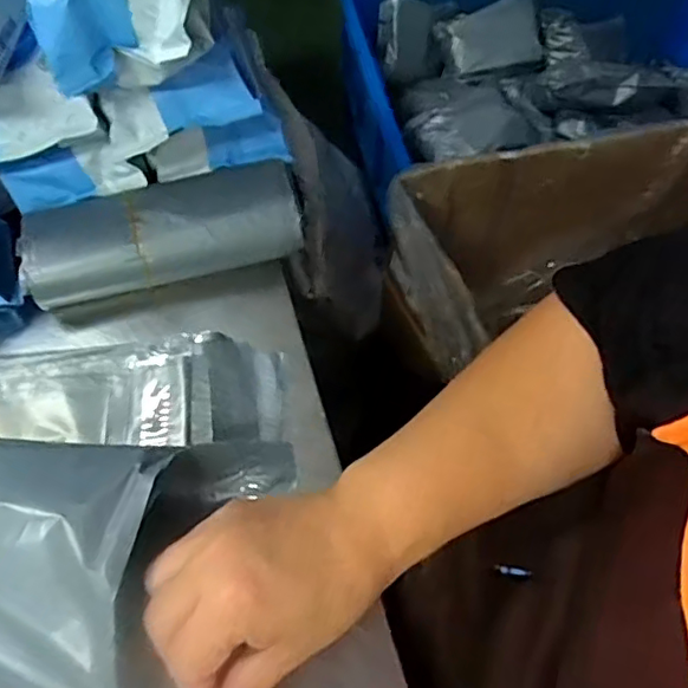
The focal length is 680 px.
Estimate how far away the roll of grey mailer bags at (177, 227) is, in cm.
51.0
